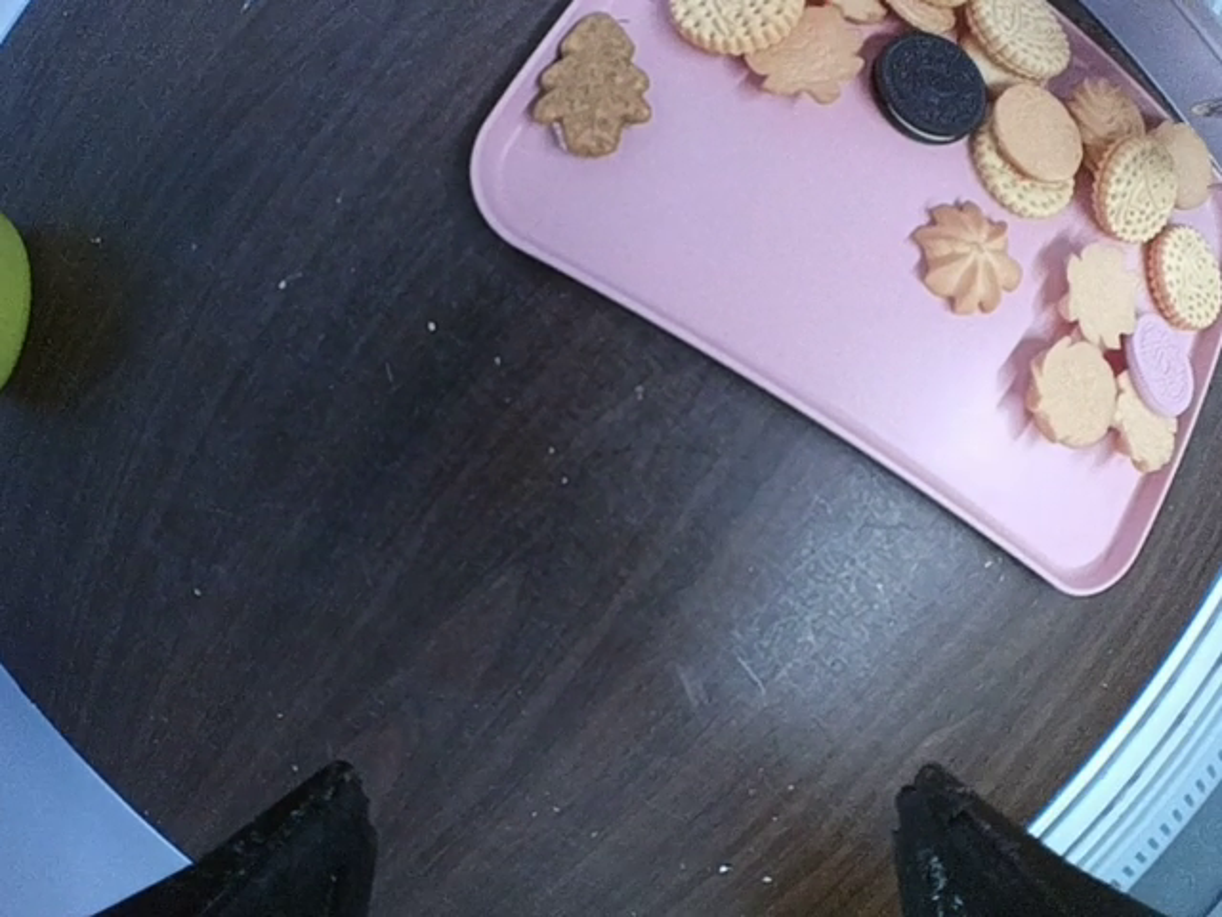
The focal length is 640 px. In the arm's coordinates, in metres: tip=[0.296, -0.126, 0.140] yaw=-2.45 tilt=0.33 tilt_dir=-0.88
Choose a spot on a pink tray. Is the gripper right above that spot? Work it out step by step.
Pink tray: at (749, 220)
Where the gripper would land: (634, 592)
Offset right in the picture ≈ 0.039 m
Offset up in the picture ≈ 0.130 m
Picture right, in the arm's axes = (cos(yaw), sin(yaw)) = (cos(-2.45), sin(-2.45)) = (-0.770, -0.638)
Picture up, in the arm's axes = (-sin(yaw), cos(yaw)) = (0.638, -0.770)
Move = offset right × picture right + offset up × picture up = 0.039 × (-0.770, -0.638) + 0.130 × (0.638, -0.770) = (0.053, -0.125) m
Goal = tip + move = (0.296, -0.126) + (0.053, -0.125) = (0.349, -0.251) m
Distance to move = √(0.053² + (-0.125)²) = 0.136 m
Lined up (within 0.02 m)? 0.136 ≥ 0.02, so no
